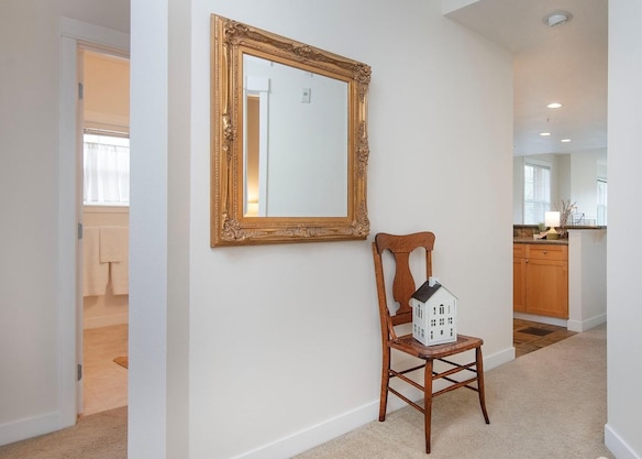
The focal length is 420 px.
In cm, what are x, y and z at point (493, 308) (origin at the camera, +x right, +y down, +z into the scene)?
(130, 60, 316)

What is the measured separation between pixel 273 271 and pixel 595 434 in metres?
1.86

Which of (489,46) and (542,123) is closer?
(489,46)

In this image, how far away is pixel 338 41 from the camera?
215 cm

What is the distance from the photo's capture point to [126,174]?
182 inches

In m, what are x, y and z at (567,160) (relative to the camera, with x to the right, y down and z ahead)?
(5.19, -1.46, 8.78)

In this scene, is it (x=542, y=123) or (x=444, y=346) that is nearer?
(x=444, y=346)

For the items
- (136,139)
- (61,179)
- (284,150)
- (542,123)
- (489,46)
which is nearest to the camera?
(136,139)

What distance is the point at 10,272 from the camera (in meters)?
2.16

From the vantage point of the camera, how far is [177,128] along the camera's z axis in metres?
1.56

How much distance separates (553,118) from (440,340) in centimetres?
477

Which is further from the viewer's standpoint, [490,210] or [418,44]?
[490,210]

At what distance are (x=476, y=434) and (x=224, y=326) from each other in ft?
4.72

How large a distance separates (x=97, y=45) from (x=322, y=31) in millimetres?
1331

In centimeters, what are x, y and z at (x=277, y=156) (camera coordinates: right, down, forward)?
(-19, -32, 189)

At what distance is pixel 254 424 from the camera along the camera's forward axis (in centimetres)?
183

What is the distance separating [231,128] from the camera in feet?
5.57

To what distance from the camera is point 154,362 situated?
150cm

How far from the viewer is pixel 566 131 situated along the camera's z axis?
254 inches

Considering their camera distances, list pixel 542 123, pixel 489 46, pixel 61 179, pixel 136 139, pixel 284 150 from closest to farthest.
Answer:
pixel 136 139, pixel 284 150, pixel 61 179, pixel 489 46, pixel 542 123

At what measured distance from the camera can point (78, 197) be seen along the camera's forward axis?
2409 millimetres

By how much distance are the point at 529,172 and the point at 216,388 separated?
344 inches

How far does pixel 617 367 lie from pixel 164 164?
85.3 inches
